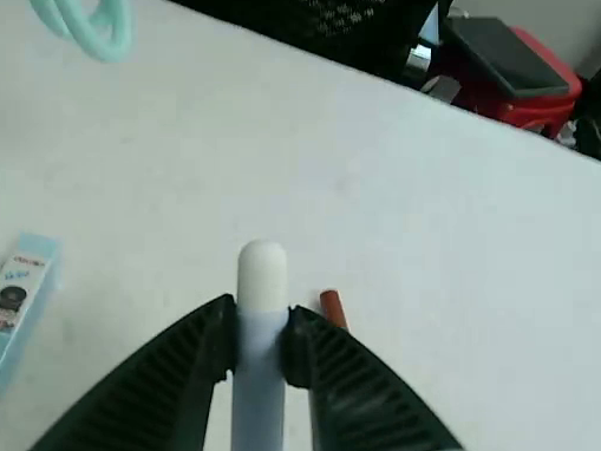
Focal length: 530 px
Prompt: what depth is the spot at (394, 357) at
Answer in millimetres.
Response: 255 millimetres

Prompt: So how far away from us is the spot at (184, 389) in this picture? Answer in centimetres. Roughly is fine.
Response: 10 centimetres

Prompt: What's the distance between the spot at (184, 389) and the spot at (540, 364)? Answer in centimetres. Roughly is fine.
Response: 23 centimetres

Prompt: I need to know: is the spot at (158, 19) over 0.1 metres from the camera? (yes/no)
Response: Yes

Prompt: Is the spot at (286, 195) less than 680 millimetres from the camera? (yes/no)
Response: Yes

